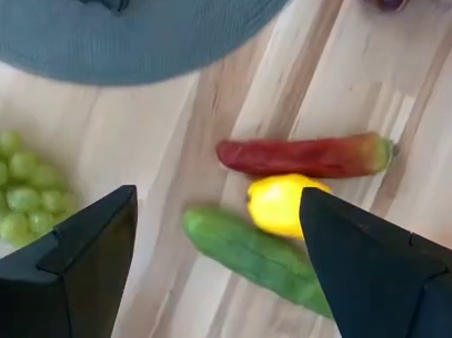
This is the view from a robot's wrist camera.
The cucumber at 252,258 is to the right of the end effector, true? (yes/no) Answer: Yes.
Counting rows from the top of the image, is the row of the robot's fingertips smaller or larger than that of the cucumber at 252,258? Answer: Smaller.
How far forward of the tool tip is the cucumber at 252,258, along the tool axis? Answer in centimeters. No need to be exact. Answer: Roughly 12 centimeters.
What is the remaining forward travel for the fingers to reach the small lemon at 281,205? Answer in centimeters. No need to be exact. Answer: Roughly 13 centimeters.
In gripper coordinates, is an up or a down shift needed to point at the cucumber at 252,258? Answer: Down.
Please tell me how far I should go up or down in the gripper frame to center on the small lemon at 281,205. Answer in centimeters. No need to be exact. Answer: 7 centimeters down.
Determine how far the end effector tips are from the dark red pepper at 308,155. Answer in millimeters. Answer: Roughly 172 millimeters.
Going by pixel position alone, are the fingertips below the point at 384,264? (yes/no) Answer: No.
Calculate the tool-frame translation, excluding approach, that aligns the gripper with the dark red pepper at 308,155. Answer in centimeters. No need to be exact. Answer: 7 centimeters right, then 4 centimeters down.
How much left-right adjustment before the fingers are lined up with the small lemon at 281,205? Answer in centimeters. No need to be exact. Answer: 5 centimeters right.
